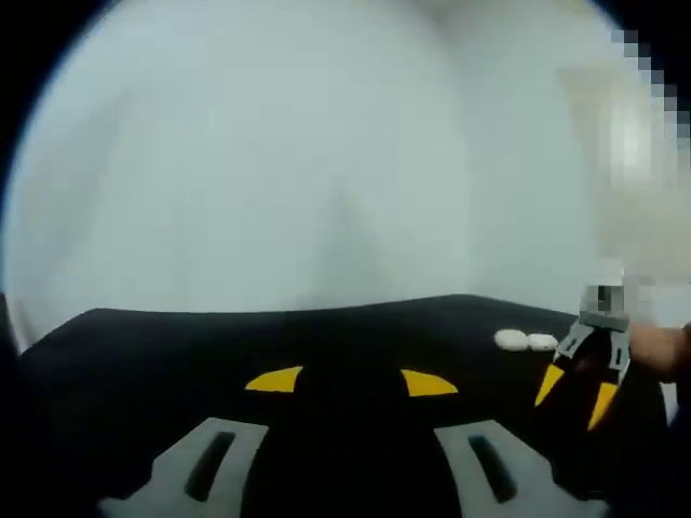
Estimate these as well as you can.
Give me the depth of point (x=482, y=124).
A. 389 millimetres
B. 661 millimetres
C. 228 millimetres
B. 661 millimetres
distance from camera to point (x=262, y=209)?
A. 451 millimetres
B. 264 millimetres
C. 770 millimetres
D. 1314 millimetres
A. 451 millimetres
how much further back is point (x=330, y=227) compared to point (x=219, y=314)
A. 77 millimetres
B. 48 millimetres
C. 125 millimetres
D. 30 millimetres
C. 125 millimetres
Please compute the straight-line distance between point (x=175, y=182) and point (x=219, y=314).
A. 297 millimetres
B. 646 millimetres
A. 297 millimetres
